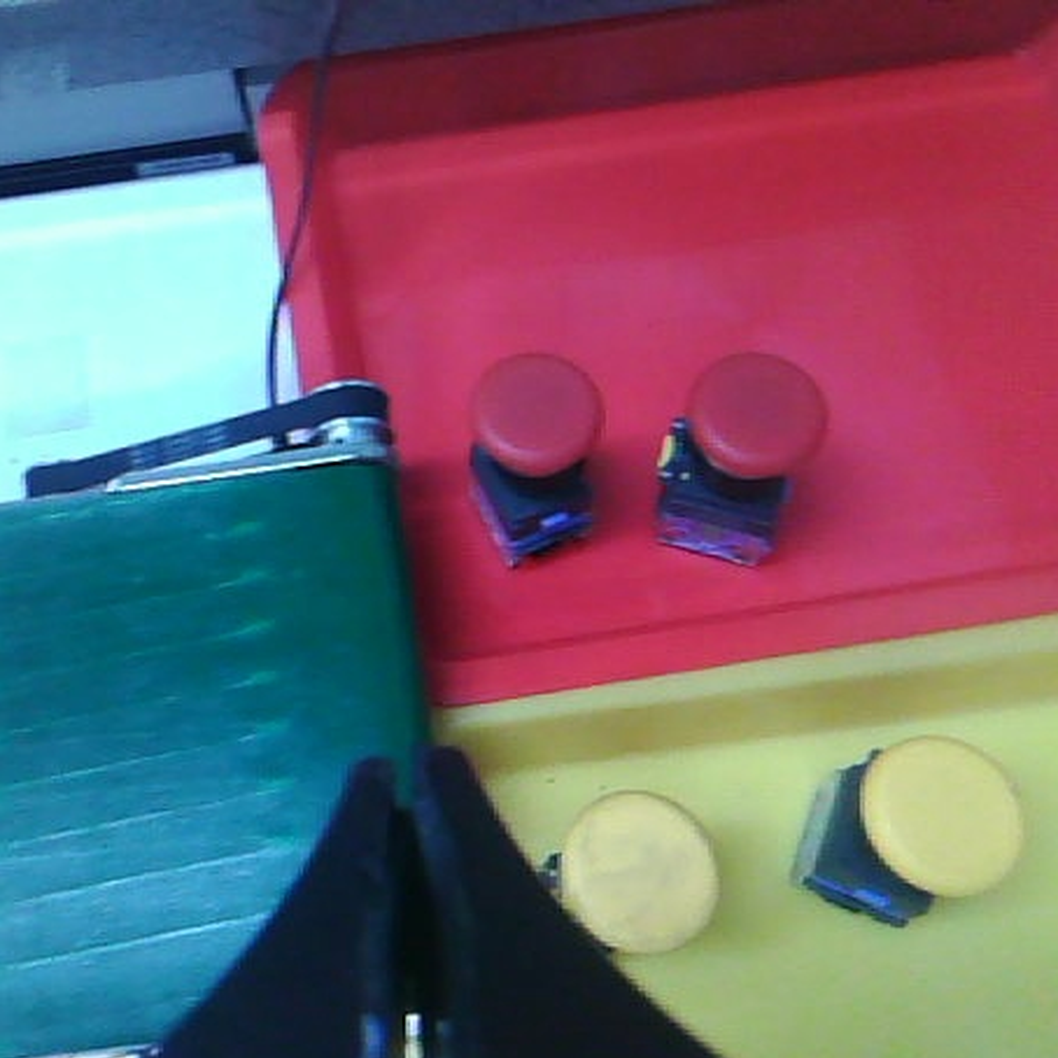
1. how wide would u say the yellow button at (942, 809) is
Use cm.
Around 3.7 cm, I'd say.
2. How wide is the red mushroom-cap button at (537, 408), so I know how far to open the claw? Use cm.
3.7 cm
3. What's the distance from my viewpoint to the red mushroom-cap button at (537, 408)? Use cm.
It's 32.6 cm away.
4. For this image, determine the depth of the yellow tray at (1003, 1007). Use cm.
Approximately 32.9 cm.
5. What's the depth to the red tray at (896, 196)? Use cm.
Its depth is about 44.0 cm.
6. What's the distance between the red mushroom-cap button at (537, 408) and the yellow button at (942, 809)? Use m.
About 0.145 m.
